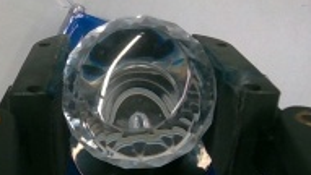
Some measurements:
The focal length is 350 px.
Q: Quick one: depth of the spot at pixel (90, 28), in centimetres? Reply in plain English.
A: Seen from the camera, the spot at pixel (90, 28) lies at a depth of 14.6 centimetres.
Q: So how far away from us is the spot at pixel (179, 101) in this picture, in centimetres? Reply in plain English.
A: The estimated depth of the spot at pixel (179, 101) from the camera is 9.6 centimetres.
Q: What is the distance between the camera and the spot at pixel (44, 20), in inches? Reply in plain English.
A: The z-distance from the camera to the spot at pixel (44, 20) is 6.5 inches.
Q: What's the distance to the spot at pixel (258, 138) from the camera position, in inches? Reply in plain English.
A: Measured from the camera, the spot at pixel (258, 138) is 3.4 inches away.
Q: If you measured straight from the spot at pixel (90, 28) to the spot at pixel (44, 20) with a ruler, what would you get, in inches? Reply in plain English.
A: The spot at pixel (90, 28) and the spot at pixel (44, 20) are 1.3 inches apart.
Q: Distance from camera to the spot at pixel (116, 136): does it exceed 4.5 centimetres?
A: yes
